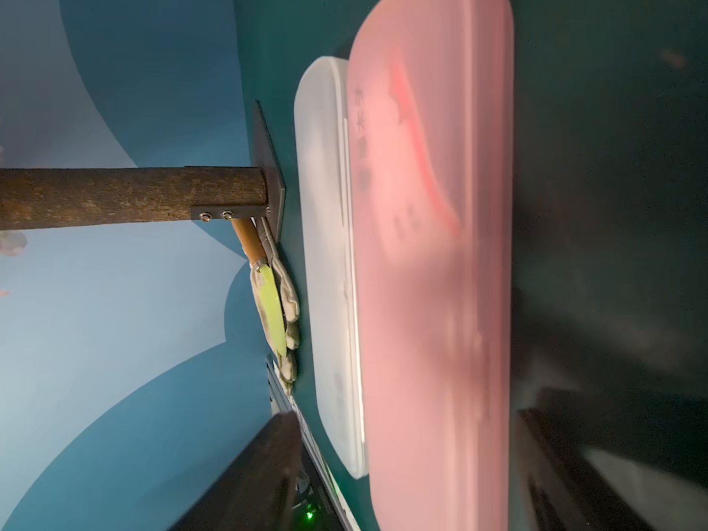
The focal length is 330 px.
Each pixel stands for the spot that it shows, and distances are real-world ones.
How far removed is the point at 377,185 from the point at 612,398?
8.9 cm

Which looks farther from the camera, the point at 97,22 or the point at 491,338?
the point at 97,22

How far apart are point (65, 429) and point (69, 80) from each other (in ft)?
1.49

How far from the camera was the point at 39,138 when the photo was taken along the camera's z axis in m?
0.47

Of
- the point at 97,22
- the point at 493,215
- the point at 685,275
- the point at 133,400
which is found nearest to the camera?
the point at 685,275

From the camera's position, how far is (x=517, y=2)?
77 millimetres

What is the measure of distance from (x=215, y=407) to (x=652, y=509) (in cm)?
65.4

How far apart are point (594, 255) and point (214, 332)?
1.968ft

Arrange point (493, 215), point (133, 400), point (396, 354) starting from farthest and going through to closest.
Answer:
point (133, 400)
point (396, 354)
point (493, 215)

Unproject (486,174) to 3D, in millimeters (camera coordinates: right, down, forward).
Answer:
(34, -22, 79)

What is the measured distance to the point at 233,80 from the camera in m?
0.52

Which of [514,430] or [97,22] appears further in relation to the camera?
[97,22]

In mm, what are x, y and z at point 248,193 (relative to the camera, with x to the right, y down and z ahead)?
(-114, -76, 380)

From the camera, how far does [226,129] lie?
0.53m

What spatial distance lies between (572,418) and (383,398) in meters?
0.07

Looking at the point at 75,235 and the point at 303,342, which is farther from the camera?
the point at 75,235

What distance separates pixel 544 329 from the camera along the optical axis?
0.08 meters

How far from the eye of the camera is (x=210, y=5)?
488 mm

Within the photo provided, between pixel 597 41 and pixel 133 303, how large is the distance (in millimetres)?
614

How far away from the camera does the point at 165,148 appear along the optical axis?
0.51m

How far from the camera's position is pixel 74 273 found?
0.51m

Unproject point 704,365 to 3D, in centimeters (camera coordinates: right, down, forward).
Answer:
(6.5, 1.7, 5.4)

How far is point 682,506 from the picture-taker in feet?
0.20
